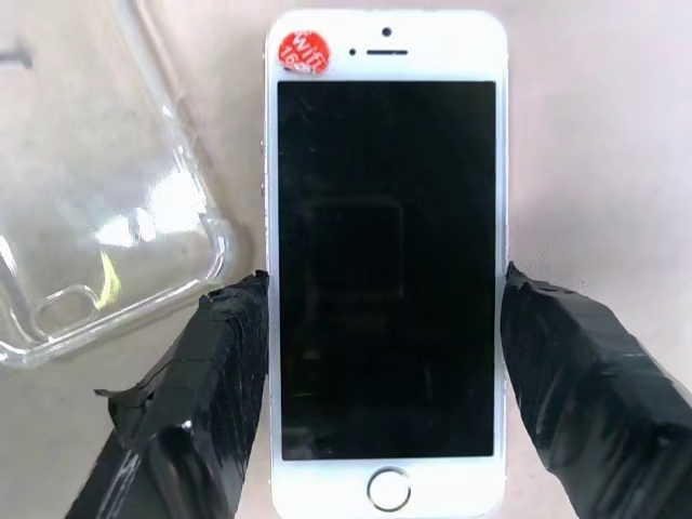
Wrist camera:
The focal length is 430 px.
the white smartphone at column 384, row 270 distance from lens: 4 in
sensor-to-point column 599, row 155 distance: 4 in
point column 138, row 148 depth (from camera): 4 in
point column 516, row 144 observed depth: 4 in
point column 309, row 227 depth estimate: 4 in
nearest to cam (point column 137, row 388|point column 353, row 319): point column 137, row 388
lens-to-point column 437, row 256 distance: 4 in
